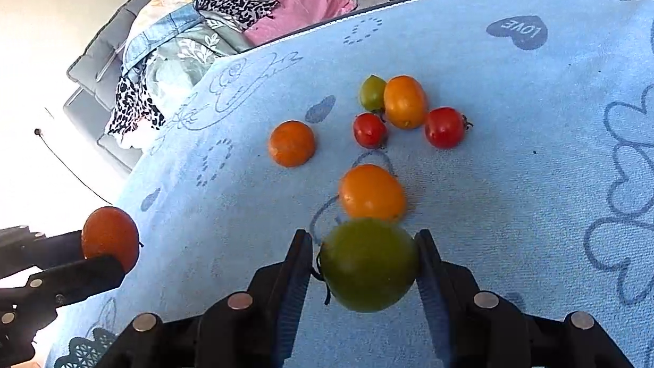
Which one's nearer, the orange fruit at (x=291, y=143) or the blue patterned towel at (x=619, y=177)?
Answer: That's the blue patterned towel.
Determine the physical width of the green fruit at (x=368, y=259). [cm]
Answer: Roughly 3.3 centimetres.
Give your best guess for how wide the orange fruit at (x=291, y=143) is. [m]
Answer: About 0.039 metres.
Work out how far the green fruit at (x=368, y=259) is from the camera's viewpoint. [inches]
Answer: It's about 4.0 inches away.
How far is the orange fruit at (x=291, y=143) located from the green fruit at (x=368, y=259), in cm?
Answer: About 17.5 centimetres apart.
